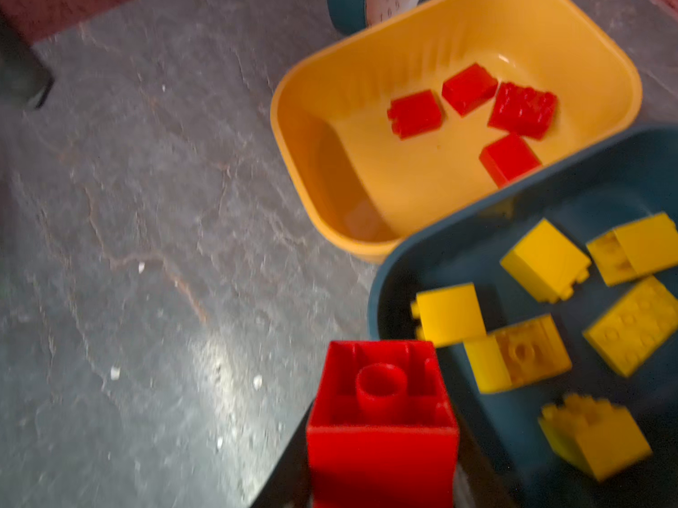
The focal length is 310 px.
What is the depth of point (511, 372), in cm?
19.5
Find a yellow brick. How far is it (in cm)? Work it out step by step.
Location: (648, 313)
Opposite edges: (603, 357), (669, 292)
Size in pixels = √((669 − 603)² + (357 − 292)²) = 93 px
Physical size ≈ 6.5 cm
Depth = focal length × physical size ÷ size in pixels = 310 × 6.5 ÷ 93 = 21.7 cm
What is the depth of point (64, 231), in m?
0.283
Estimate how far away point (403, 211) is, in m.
0.257
